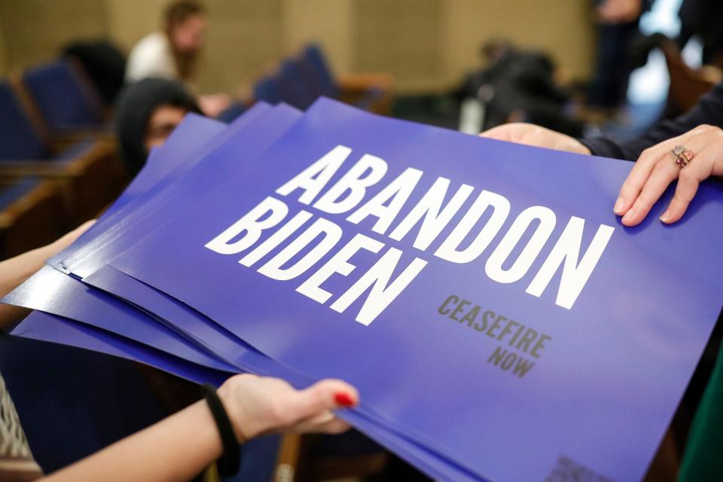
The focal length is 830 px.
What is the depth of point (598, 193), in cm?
127.2
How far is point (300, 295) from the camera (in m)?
1.232
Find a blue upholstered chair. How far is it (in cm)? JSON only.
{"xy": [64, 96], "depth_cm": 408.4}
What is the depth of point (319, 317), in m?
1.207
